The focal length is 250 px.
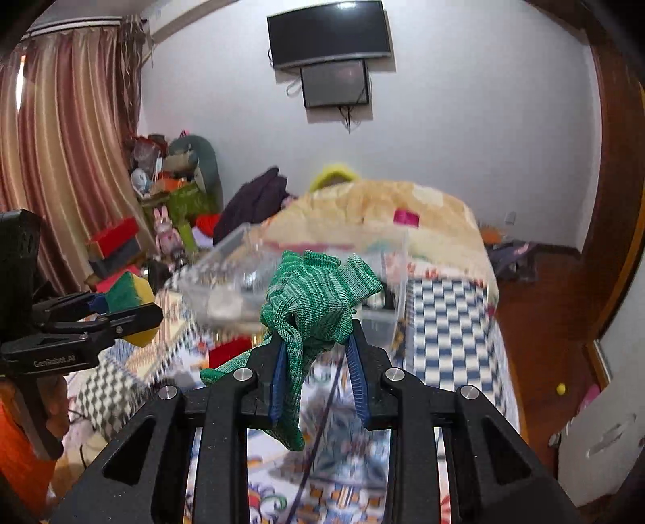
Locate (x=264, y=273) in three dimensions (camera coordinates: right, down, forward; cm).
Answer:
(-6.1, 0.7, 29.9)

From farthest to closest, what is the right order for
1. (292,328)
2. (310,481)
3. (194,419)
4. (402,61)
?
(402,61), (310,481), (292,328), (194,419)

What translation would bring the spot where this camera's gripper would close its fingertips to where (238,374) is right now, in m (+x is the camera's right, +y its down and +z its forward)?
(-0.026, -0.002, -0.055)

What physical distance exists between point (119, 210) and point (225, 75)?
123.5 centimetres

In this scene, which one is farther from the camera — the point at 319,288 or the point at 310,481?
the point at 310,481

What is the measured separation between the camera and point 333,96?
121.1 cm

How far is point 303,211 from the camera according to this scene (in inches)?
34.62

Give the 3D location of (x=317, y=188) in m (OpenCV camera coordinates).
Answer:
(0.015, -0.528, 1.615)

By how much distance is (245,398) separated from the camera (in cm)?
6.7

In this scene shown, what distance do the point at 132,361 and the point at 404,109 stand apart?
1.641 meters

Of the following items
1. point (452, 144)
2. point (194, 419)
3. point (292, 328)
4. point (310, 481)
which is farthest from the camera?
point (452, 144)

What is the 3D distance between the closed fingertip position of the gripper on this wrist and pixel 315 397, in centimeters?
11.8

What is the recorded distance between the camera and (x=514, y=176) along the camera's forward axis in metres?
1.194

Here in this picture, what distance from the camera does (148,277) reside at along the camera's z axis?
2.413 feet

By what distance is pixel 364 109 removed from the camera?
1.272 meters

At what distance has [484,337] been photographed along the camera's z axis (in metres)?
0.229

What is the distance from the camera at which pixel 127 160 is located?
4.875 ft

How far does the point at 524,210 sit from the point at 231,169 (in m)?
2.192

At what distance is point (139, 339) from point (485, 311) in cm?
39.2

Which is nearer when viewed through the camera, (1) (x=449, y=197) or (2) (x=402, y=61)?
(1) (x=449, y=197)

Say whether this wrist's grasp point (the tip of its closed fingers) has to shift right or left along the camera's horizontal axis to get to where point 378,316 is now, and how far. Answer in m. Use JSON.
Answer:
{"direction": "right", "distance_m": 0.050}

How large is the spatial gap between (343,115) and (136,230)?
1353 millimetres

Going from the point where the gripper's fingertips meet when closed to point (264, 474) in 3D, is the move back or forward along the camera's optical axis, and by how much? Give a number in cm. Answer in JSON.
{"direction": "forward", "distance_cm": 2.0}

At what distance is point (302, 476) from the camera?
146 millimetres

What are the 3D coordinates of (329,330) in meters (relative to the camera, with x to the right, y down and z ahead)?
(0.006, 0.029, 0.111)

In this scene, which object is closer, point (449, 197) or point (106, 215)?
point (449, 197)

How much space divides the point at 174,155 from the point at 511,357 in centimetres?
241.8
